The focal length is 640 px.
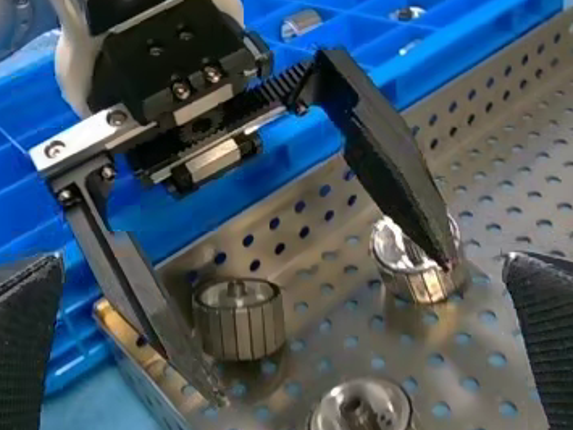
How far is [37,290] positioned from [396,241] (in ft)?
0.623

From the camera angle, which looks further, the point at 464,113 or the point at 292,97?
the point at 464,113

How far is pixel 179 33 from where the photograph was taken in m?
0.183

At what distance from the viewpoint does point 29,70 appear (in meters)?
0.400

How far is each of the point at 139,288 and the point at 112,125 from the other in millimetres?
48

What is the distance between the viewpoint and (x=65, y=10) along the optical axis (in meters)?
0.160

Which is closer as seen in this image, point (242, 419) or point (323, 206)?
point (242, 419)

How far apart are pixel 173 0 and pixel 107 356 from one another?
147mm

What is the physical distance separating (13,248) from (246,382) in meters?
0.122

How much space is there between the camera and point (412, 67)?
1.009ft

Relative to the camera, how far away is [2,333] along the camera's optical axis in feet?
0.237

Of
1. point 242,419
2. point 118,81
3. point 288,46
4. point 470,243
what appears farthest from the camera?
point 288,46

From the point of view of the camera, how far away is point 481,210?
11.80 inches

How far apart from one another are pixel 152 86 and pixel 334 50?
0.201 feet

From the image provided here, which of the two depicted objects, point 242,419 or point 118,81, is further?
point 242,419

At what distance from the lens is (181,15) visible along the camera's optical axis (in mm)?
183

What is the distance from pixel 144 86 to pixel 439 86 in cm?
19.5

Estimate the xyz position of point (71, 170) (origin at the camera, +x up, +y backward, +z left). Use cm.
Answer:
(1.2, -17.3, 6.1)

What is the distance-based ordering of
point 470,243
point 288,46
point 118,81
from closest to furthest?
point 118,81
point 470,243
point 288,46

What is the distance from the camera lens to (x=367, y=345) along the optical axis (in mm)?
248

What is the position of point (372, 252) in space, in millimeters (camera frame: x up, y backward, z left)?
(-15, -258, -32)

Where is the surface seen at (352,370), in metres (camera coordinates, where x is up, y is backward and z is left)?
(-0.057, -0.239, -0.023)

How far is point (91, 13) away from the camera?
0.458 feet
